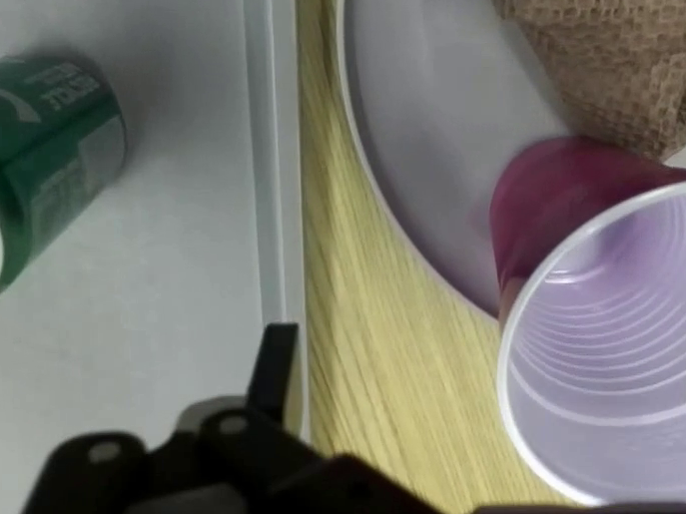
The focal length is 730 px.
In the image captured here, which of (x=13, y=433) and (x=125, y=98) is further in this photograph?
(x=13, y=433)

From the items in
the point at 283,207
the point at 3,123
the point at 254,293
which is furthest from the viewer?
the point at 254,293

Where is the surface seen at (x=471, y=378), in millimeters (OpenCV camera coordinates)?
(56, 53, 314)

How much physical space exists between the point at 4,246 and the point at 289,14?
0.391ft

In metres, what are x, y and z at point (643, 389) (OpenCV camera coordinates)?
(0.095, 0.042, 0.229)

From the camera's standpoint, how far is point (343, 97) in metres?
0.255

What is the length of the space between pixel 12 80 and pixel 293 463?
169 millimetres

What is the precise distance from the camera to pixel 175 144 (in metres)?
0.276

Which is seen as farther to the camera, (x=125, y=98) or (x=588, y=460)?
(x=125, y=98)

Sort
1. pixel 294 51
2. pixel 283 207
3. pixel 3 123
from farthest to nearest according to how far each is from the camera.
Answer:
pixel 283 207
pixel 294 51
pixel 3 123

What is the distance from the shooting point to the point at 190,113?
272mm

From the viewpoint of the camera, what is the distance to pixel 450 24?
25.7 centimetres

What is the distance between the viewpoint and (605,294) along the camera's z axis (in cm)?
28.6

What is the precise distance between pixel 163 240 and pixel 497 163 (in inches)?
5.27

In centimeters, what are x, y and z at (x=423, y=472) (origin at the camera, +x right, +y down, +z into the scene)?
(3.7, 9.9, 33.3)

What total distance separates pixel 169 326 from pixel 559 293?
160mm

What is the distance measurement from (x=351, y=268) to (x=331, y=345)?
3.6cm

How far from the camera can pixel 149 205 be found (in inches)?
11.24

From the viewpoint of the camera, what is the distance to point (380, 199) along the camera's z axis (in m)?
0.266

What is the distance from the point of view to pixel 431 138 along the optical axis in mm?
270

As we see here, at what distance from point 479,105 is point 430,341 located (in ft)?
0.333

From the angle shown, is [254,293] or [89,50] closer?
[89,50]

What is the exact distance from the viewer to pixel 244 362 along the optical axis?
1.020ft
